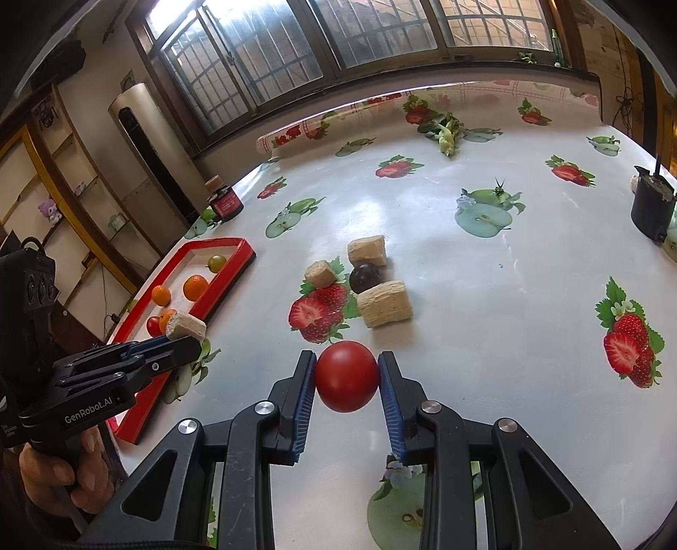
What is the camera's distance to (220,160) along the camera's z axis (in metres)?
1.723

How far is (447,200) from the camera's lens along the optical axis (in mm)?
266

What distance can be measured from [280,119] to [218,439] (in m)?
1.725

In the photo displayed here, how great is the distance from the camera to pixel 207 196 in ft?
5.950

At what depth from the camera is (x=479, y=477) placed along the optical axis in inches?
3.65

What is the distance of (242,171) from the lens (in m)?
1.768

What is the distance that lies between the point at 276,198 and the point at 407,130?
0.317 m

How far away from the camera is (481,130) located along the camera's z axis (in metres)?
0.378

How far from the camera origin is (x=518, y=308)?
0.159 meters

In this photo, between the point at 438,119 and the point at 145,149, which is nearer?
the point at 438,119

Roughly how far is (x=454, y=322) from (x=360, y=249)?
99mm

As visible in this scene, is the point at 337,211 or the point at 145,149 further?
the point at 145,149

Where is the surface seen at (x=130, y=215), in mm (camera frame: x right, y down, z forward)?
(-1689, -601, 1467)

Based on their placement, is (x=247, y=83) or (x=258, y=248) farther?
(x=247, y=83)

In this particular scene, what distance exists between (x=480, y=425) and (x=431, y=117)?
0.542 metres

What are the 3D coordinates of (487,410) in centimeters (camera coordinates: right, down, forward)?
(8.5, 7.1, 12.7)

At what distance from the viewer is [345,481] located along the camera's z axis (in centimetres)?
12.8

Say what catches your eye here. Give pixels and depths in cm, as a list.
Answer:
- red tomato [347, 375]: 10.3 cm
- dark plum [365, 277]: 20.7 cm
